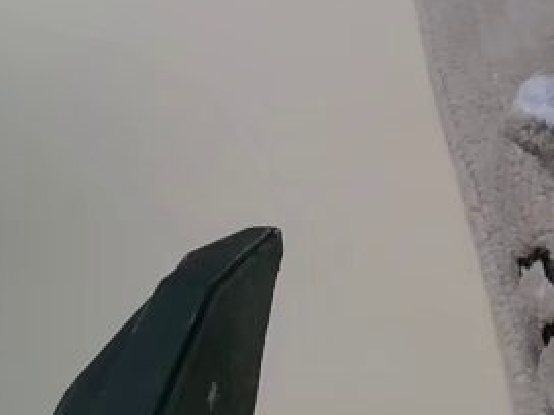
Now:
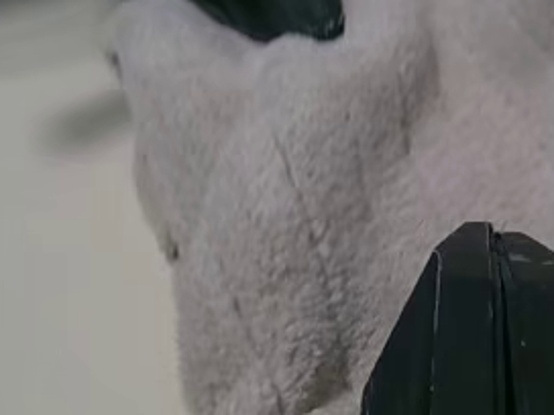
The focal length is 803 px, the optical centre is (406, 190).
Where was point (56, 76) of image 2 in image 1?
[318, 41]
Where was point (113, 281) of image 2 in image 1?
[364, 223]
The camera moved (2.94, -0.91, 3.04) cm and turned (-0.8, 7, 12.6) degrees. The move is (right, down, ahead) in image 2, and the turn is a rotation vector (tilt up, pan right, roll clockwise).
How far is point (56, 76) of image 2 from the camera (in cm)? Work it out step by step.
In image 1: (318, 41)
Lens distortion: small
Without the rotation = (318, 41) rotated by (0.8, -7, -12.6) degrees = (184, 60)
Parallax in x = 184 - 56 = 128 px
Pixels from centre = 184 - 406 = -222 px
Depth = (focal length * move right - pixels from centre * move ahead) / parallax = (803 * 2.94 - (-222) * 3.04) / 128 = (2360.82 - (-674.88)) / 128 = 3035.7 / 128 = 23.7 cm
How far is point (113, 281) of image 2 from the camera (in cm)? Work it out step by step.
In image 1: (364, 223)
Lens distortion: small
Without the rotation = (364, 223) rotated by (0.8, -7, -12.6) degrees = (272, 232)
Parallax in x = 272 - 113 = 159 px
Pixels from centre = 272 - 406 = -134 px
Depth = (focal length * move right - pixels from centre * move ahead) / parallax = (803 * 2.94 - (-134) * 3.04) / 159 = (2360.82 - (-407.36)) / 159 = 2768.18 / 159 = 17.4 cm
